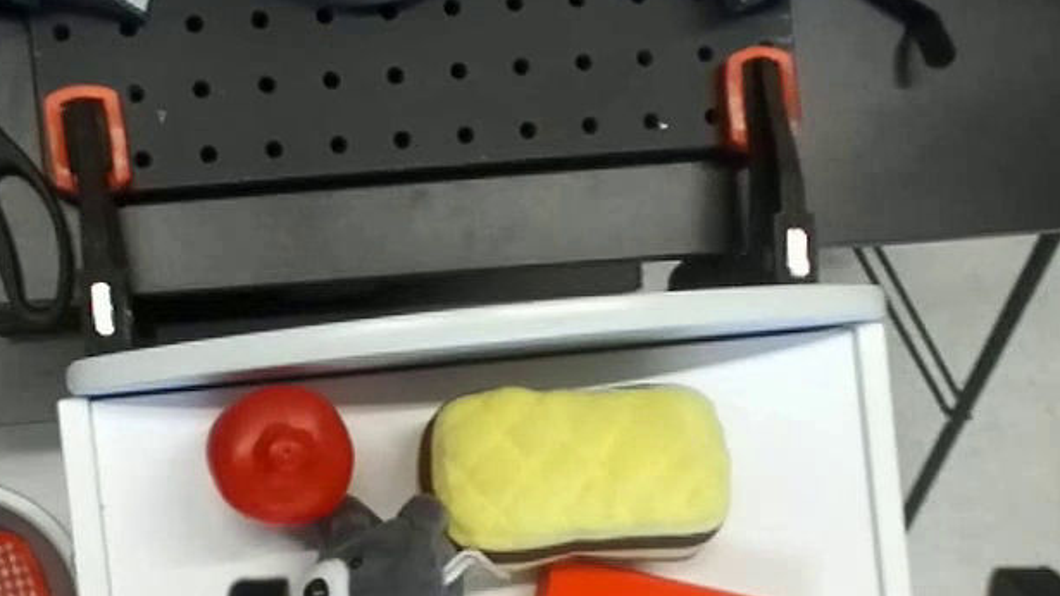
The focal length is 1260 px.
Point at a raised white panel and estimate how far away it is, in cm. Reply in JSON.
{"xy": [486, 335], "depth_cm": 33.6}
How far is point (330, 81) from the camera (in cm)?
50.6
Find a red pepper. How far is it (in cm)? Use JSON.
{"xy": [280, 455], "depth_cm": 33.4}
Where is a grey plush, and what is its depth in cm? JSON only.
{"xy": [392, 583], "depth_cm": 33.4}
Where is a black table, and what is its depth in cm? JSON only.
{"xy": [417, 231], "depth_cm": 51.6}
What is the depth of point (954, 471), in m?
1.295
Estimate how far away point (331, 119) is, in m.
0.499
